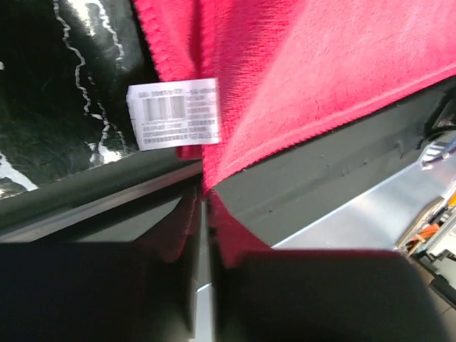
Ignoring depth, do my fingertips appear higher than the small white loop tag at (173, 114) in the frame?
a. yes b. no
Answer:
b
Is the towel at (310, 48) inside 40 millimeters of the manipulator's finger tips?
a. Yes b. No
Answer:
b
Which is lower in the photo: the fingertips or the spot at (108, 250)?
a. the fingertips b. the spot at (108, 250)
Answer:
b
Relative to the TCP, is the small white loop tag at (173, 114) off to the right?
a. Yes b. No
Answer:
b
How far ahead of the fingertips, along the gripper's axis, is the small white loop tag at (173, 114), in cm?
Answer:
0.9 centimeters
